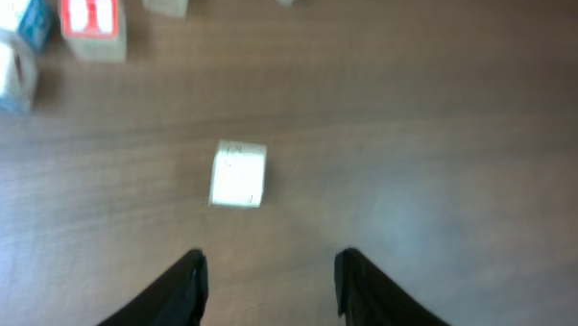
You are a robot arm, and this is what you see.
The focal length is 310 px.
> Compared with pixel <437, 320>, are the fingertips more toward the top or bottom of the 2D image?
top
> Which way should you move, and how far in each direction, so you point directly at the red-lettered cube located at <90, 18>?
left by 11.2 centimeters, up by 6.3 centimeters
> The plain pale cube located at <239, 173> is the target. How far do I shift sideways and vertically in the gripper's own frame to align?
left by 2.2 centimeters, down by 2.3 centimeters
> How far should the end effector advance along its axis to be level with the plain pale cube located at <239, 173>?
about 9.6 centimeters
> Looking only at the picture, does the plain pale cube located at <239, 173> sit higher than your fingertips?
yes
